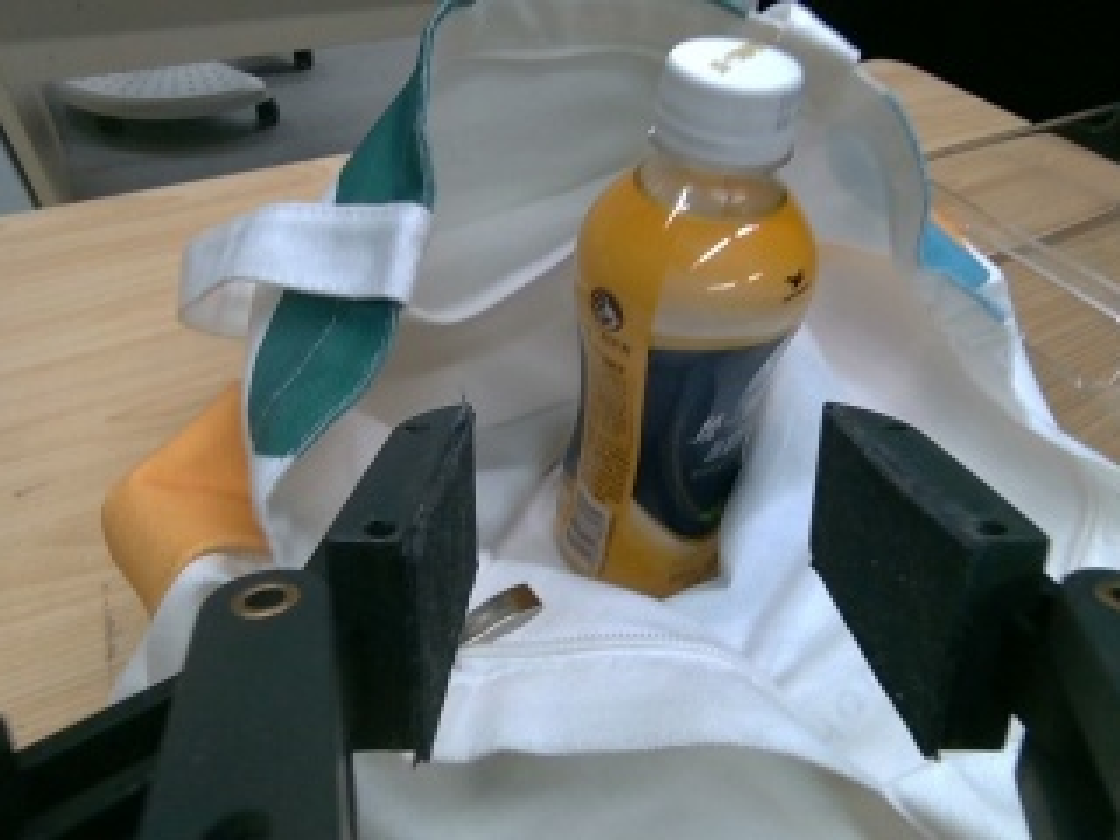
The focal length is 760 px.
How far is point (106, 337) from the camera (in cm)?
33.4
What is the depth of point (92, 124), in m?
1.71
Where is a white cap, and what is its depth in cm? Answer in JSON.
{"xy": [729, 78], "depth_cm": 15.2}
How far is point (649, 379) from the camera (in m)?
0.19
